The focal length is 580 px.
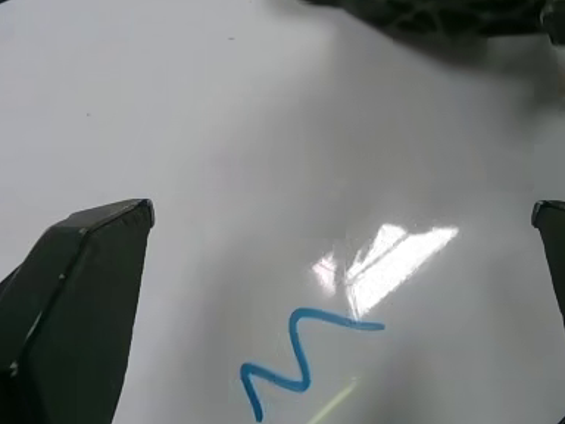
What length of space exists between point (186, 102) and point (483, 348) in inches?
4.18

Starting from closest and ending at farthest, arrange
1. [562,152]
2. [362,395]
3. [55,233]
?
[55,233] → [362,395] → [562,152]

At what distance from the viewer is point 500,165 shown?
0.175 m

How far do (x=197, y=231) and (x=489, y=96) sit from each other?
0.102m

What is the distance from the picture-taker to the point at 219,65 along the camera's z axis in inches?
6.72

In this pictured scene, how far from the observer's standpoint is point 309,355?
14.9 centimetres

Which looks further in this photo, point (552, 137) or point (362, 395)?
point (552, 137)

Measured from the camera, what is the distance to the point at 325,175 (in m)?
0.165

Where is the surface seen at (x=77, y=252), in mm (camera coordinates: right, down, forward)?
(-26, 5, 74)

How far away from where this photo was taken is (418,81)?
179 millimetres

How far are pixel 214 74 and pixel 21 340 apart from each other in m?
0.120

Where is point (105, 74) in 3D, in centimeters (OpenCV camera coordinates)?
(-5.1, -3.9, 16.4)

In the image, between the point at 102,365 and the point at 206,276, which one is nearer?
the point at 102,365

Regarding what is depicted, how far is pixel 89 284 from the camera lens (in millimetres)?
75

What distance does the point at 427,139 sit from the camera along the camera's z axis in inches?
6.84

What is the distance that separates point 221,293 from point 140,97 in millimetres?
60

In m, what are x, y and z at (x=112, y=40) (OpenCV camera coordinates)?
(-0.050, -0.050, 0.168)

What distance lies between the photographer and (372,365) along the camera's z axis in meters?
0.150

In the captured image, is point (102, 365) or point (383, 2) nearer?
point (102, 365)

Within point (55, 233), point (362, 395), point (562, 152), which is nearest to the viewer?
point (55, 233)

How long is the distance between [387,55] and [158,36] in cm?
7.1

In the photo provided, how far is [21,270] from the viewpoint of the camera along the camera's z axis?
0.072 meters

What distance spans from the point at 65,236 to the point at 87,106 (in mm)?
93
